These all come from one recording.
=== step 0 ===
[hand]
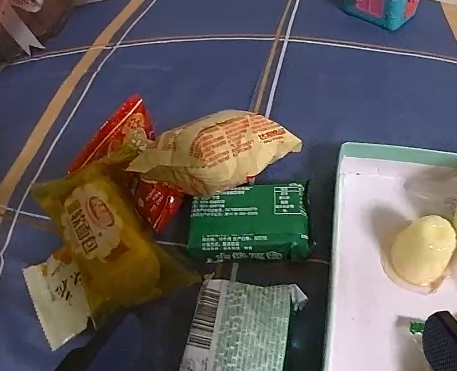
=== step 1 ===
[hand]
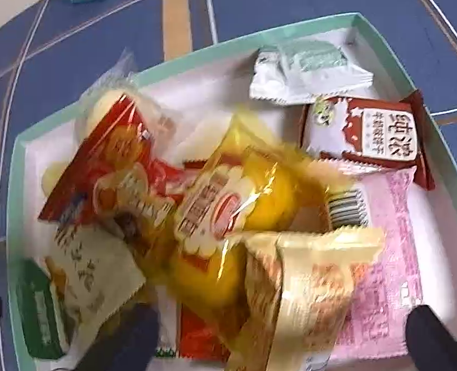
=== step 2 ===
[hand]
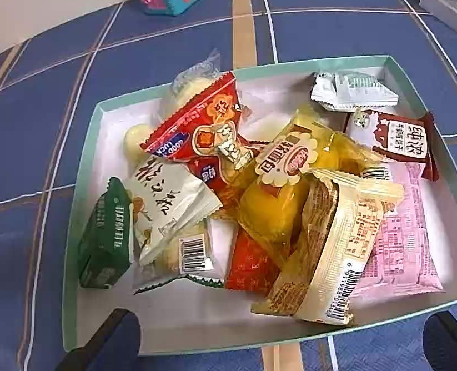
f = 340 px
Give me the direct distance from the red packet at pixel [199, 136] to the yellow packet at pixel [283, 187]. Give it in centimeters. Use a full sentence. In the real scene, the red packet at pixel [199, 136] and the yellow packet at pixel [283, 187] are separated by 6.0 centimetres, point to point.
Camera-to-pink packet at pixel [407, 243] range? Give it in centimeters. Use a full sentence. From the viewpoint of this photo, the pink packet at pixel [407, 243] is 18.2 centimetres away.
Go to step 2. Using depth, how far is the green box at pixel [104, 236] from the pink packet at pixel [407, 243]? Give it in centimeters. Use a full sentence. The real-world distance between the green box at pixel [104, 236] and the pink packet at pixel [407, 243] is approximately 18.2 centimetres.
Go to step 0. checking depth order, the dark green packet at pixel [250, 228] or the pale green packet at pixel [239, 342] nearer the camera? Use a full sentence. Of the dark green packet at pixel [250, 228] and the pale green packet at pixel [239, 342], the shallower in depth is the pale green packet.
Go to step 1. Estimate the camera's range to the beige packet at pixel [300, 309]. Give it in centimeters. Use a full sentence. Measured from the camera, the beige packet at pixel [300, 309] is 11.5 centimetres away.
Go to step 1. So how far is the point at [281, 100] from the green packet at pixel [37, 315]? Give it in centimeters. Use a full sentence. From the point at [281, 100] to the green packet at pixel [37, 315] it is 17.9 centimetres.
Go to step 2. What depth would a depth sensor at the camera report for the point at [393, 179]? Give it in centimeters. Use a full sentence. From where the picture was taken, the point at [393, 179] is about 20.3 centimetres away.
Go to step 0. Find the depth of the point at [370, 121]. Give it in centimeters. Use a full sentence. The z-distance from the camera to the point at [370, 121] is 24.8 centimetres.
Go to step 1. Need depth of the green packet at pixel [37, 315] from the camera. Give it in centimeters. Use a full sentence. The green packet at pixel [37, 315] has a depth from the camera of 15.1 centimetres.
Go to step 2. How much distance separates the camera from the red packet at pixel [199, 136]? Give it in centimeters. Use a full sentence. Relative to the camera, the red packet at pixel [199, 136] sits at a depth of 21.0 centimetres.
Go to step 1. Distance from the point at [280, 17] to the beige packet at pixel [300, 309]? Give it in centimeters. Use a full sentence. Between the beige packet at pixel [300, 309] and the point at [280, 17], the distance is 23.7 centimetres.
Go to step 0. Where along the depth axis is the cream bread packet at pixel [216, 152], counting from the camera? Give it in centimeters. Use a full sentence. The range from the camera to the cream bread packet at pixel [216, 152] is 18.3 centimetres.
